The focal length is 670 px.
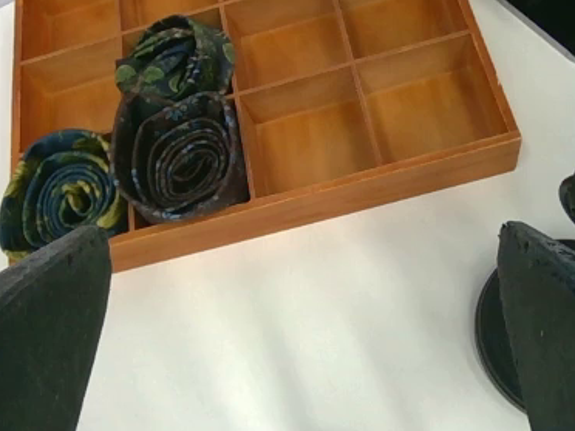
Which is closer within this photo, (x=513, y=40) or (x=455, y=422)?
(x=455, y=422)

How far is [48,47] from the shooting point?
1.856 feet

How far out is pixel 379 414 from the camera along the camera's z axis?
1.361ft

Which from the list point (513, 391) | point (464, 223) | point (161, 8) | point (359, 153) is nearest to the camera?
point (513, 391)

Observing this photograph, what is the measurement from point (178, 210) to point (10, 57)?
0.278 meters

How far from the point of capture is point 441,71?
0.479 m

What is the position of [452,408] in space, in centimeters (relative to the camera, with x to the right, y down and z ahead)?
(9.9, 11.5, 40.7)

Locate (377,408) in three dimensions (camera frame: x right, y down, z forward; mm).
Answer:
(55, 117, 417)

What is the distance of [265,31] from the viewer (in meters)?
0.530

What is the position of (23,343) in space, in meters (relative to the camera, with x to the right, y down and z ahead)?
(-0.041, 0.020, 0.107)

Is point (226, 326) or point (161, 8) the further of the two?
point (161, 8)

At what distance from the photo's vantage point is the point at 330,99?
486mm

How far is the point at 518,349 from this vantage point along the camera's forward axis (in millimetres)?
136

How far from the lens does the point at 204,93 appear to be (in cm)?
44.7

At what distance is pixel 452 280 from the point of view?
0.433 metres

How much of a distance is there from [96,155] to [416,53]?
0.233 metres

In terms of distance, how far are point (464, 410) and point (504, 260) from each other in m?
0.287

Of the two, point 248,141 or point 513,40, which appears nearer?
point 248,141

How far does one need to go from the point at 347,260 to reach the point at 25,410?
354mm

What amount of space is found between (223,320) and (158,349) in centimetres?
4.8

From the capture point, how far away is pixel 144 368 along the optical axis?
0.459 m

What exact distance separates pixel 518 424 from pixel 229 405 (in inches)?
6.94

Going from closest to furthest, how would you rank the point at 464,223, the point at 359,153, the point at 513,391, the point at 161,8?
1. the point at 513,391
2. the point at 464,223
3. the point at 359,153
4. the point at 161,8
